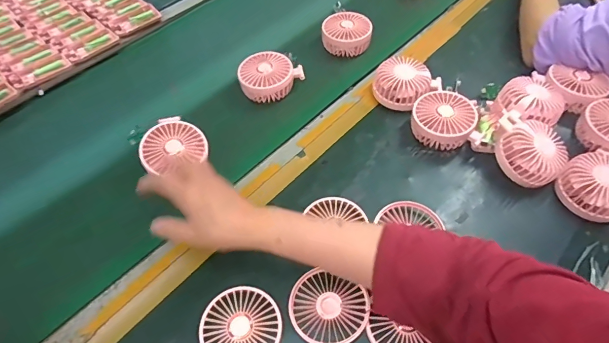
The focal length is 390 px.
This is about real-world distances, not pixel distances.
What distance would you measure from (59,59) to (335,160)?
536 mm

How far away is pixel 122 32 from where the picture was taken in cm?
75.2

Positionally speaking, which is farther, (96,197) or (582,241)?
(96,197)

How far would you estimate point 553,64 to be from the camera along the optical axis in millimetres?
595

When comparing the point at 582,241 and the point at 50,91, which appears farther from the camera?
the point at 50,91

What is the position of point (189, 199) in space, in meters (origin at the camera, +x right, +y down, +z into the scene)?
(-0.120, 0.029, 0.408)

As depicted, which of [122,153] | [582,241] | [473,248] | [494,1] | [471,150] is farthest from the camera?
[494,1]

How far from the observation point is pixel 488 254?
34.0 centimetres

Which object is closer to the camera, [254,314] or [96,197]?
[254,314]

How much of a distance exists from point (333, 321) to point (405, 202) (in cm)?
17.7

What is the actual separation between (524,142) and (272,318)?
382mm

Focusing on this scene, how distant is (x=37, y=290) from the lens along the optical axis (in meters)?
0.488

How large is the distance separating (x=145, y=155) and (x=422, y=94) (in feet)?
1.339

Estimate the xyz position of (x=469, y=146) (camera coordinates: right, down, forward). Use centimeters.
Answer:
(23.6, -3.5, 55.9)

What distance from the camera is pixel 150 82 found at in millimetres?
739

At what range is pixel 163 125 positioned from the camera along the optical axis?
547 mm

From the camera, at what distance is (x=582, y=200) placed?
1.618 feet

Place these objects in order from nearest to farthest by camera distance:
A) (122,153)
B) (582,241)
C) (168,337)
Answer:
(168,337), (582,241), (122,153)

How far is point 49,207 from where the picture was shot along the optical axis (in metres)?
0.545

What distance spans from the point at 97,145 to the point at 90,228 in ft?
0.469

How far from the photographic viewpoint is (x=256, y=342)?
1.355 feet

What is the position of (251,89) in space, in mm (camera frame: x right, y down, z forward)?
(-83, -129, 619)

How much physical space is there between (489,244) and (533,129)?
0.774 ft
